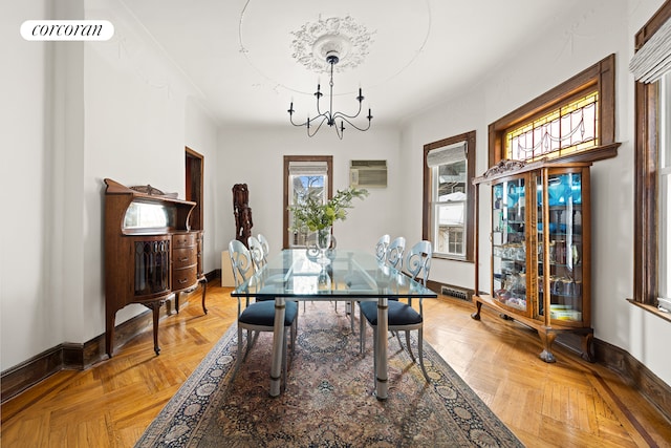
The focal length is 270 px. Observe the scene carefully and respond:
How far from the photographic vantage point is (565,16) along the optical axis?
2.33 metres

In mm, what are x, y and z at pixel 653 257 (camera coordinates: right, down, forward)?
(2114, 223, 1767)

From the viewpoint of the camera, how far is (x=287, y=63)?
2.99m

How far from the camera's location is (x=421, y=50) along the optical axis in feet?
9.11

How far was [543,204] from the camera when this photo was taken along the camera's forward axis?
2285mm

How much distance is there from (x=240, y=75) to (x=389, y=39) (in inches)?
72.0

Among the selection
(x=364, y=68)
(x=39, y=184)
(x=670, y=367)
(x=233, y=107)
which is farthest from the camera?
(x=233, y=107)

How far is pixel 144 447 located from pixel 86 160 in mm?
1965

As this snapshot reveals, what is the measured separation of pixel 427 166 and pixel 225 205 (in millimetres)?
3676

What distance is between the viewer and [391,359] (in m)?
2.14

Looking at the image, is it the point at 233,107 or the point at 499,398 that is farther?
the point at 233,107

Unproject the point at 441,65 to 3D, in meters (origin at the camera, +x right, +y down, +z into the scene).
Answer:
(1.23, -1.83, 3.07)

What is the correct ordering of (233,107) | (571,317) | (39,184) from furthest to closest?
(233,107)
(571,317)
(39,184)

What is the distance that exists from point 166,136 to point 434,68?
3214 millimetres

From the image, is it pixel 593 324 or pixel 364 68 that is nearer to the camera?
pixel 593 324

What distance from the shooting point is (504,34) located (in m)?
2.56

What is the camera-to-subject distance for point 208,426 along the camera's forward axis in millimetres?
1411

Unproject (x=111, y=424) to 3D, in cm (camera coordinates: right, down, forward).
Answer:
(-121, 108, 144)

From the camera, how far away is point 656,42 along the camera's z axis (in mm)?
1517

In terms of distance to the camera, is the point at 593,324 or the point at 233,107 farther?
the point at 233,107

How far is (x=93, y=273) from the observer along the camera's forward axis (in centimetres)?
209

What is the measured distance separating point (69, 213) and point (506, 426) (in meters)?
3.20

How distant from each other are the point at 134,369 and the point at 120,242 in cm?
98
